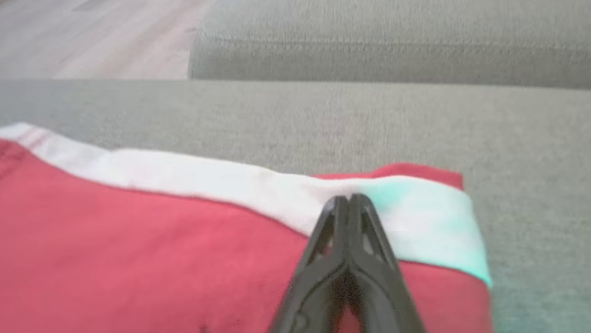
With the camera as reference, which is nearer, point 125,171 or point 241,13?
point 125,171

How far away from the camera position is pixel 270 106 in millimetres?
218

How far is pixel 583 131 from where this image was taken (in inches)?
6.74

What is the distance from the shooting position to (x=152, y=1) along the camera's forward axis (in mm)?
1513

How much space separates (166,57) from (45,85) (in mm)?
929

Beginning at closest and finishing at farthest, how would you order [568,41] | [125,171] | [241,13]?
[125,171]
[568,41]
[241,13]

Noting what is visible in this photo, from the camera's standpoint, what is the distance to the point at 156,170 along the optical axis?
0.490 feet

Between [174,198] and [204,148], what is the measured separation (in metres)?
0.05

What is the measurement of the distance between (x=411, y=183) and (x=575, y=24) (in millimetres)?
328

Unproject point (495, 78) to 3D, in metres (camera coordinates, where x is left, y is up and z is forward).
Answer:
(-0.185, 0.082, 0.334)

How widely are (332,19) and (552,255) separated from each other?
0.32 m

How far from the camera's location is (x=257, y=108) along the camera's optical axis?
21.8 centimetres

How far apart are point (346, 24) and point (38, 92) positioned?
0.26 metres

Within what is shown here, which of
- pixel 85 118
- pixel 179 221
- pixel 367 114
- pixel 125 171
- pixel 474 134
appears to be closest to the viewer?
pixel 179 221

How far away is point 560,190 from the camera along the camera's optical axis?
0.457ft

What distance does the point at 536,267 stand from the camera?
11.4cm

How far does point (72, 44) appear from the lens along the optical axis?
1.30 m

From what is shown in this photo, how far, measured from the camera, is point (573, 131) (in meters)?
0.17

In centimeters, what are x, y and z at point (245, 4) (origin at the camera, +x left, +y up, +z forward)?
(5.3, 17.4, 42.4)

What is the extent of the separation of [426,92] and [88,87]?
22.0cm

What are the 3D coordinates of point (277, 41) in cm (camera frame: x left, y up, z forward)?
(1.7, 12.4, 38.6)

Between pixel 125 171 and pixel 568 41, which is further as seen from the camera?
pixel 568 41

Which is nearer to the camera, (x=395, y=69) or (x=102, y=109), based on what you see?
(x=102, y=109)
